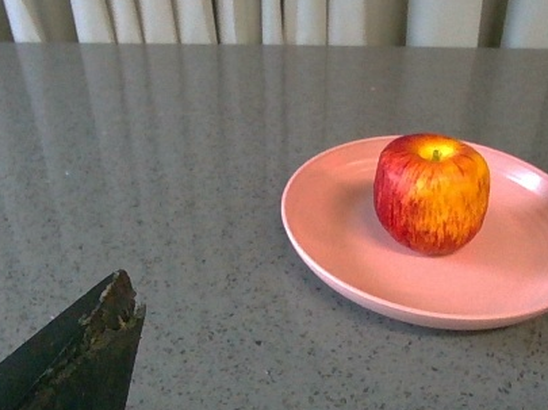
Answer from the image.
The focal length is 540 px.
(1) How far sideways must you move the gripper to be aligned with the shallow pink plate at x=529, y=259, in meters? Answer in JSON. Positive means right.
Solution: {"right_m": 0.132}
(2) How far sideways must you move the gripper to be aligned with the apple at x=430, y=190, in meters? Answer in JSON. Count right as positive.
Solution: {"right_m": 0.064}
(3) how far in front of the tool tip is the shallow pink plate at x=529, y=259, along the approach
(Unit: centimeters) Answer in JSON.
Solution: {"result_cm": 18.2}
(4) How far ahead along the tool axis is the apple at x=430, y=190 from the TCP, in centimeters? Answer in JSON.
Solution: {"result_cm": 18.0}
